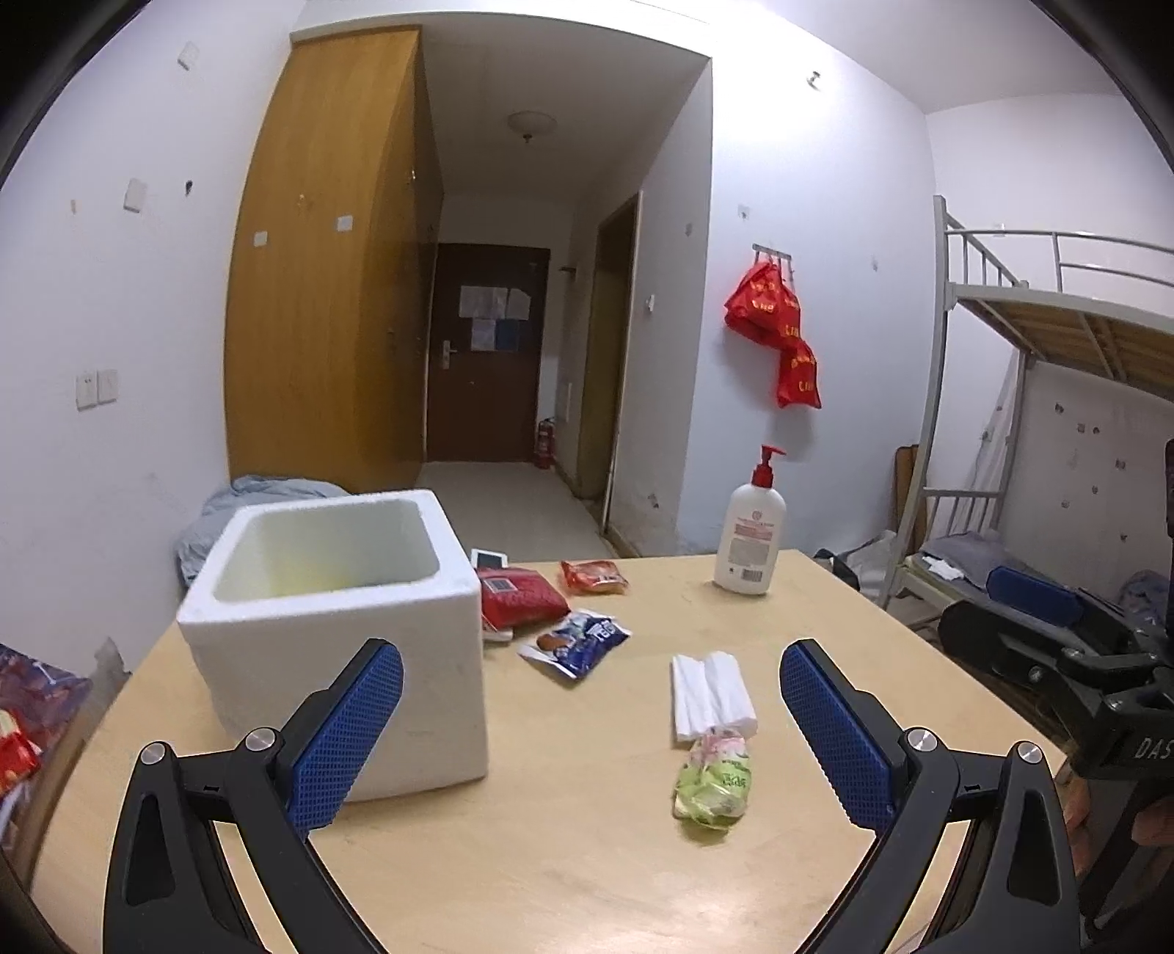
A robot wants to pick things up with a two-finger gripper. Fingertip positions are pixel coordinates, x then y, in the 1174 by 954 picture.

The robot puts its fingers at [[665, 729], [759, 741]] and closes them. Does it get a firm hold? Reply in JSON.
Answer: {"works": true}

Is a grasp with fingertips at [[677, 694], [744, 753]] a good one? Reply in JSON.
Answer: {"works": false, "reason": "slips"}

